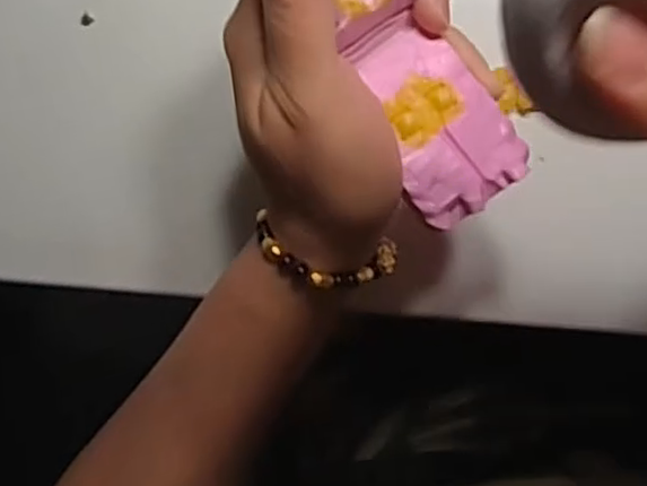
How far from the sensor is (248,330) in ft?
0.886

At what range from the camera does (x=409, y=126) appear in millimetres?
251

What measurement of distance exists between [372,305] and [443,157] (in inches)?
3.93

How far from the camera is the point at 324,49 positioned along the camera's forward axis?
0.214m

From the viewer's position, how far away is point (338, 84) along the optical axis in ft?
0.723

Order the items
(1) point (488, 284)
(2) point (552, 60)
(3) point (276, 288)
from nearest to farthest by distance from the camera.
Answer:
(2) point (552, 60), (3) point (276, 288), (1) point (488, 284)

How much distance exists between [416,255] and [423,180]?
0.087 meters

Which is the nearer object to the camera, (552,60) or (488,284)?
(552,60)

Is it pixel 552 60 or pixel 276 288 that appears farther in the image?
pixel 276 288

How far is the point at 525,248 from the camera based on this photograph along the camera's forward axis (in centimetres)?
32.7

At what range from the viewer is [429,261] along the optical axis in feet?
1.094

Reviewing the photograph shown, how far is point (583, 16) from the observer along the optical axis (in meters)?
0.125

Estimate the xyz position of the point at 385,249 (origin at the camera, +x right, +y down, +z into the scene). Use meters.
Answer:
(0.024, 0.002, 0.284)

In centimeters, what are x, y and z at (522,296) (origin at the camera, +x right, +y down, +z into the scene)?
(8.9, 2.3, 32.8)

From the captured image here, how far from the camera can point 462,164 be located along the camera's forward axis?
0.252 metres

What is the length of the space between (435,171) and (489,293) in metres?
0.100

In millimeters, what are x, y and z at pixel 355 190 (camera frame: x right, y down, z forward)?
(10, -17, 233)

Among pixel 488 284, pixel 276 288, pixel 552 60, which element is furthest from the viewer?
pixel 488 284

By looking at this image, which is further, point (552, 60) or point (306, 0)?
point (306, 0)

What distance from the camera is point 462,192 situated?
25.3 cm

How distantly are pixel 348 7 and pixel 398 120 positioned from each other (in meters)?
0.041
